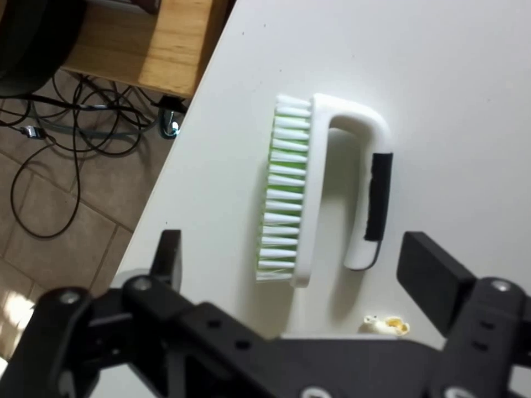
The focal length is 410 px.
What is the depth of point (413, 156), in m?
0.225
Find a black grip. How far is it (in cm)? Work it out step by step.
Location: (380, 183)
Edges: (374, 241), (383, 154)
Span in pixels = √((383 − 374)² + (241 − 154)²) = 87 px
True span ≈ 4.7 cm
Depth = focal length × true span / span in pixels = 410 × 4.7 / 87 = 22.1 cm
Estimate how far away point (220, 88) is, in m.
0.251
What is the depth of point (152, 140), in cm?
107.1
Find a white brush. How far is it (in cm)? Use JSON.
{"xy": [304, 118], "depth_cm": 21.4}
